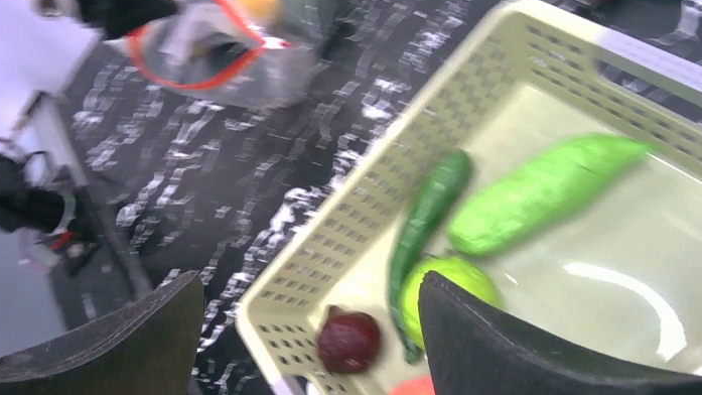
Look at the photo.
Prompt: Quick one: is the cucumber at column 556, row 183 under 3cm wide?
Response: no

Prompt: I want the one farther from the camera, the cucumber at column 556, row 183 or the yellow-green basket. Tell me briefly.
Response: The yellow-green basket.

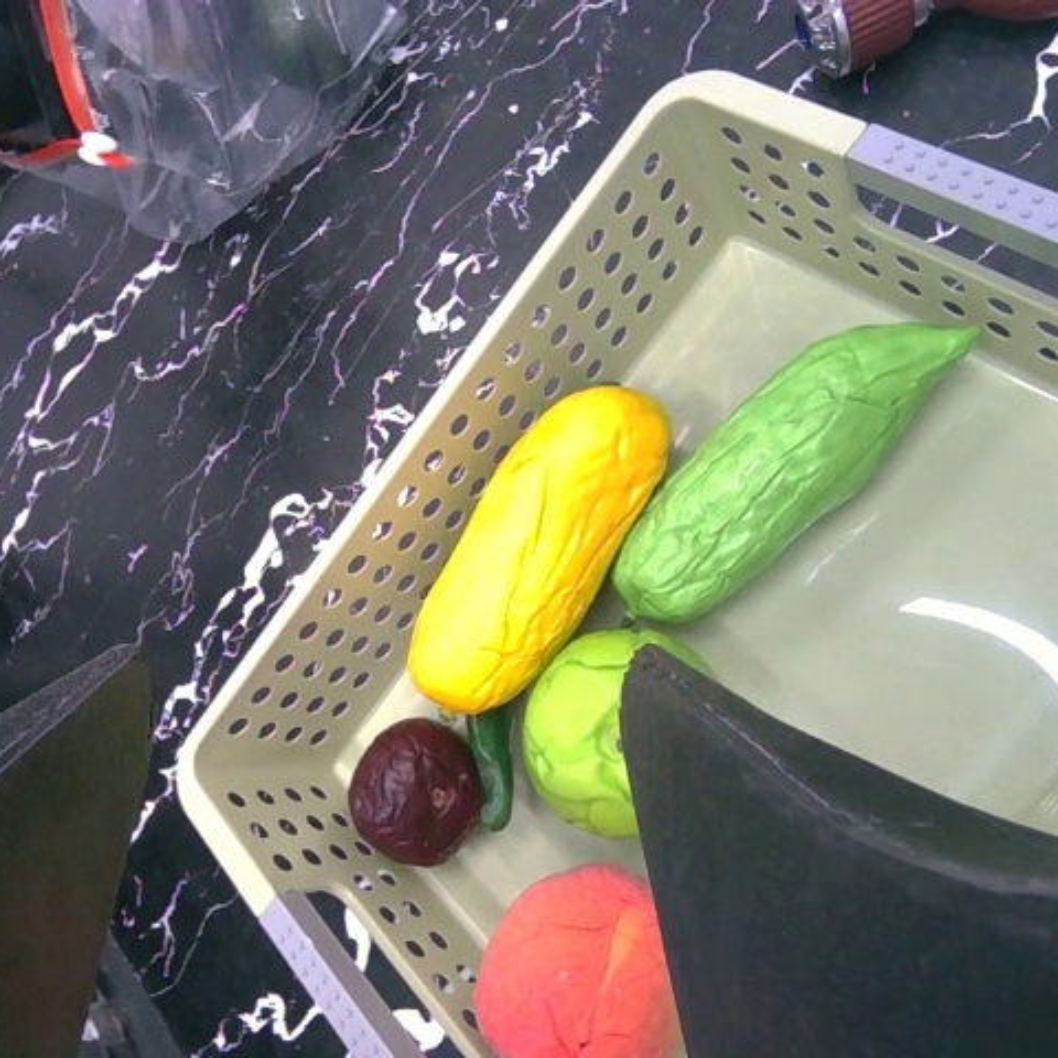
Prompt: Quick one: is the green cucumber at column 805, row 439 under 9cm wide?
Response: yes

Prompt: I want the one farther from the camera, the dark cucumber at column 488, row 726 or the basket. Tell me briefly.
Response: The dark cucumber.

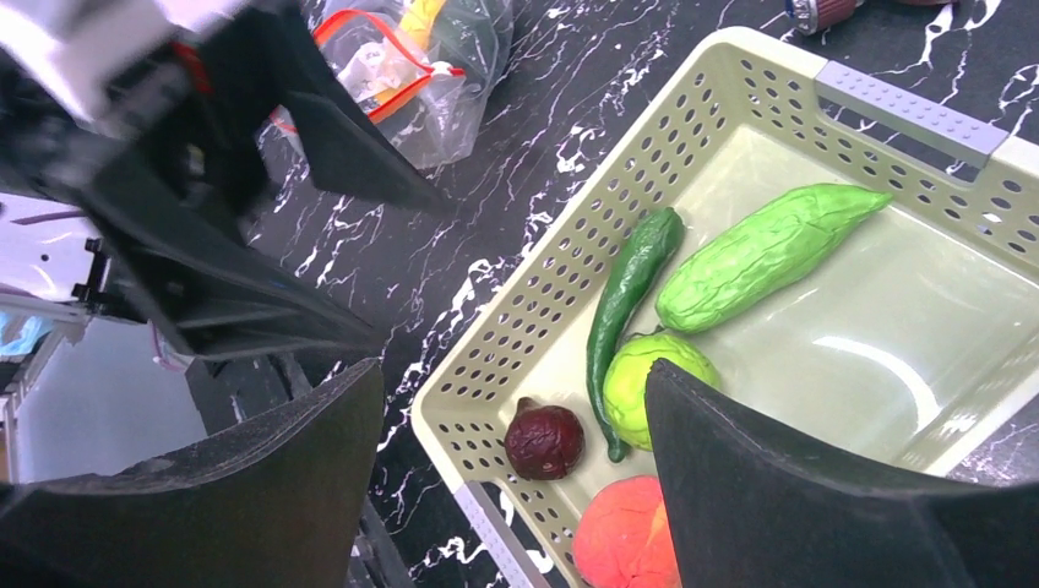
Prompt: I want the one farther from the camera, the slim dark green vegetable at column 654, row 239 or the green round fruit. Tell me briefly.
Response: The slim dark green vegetable.

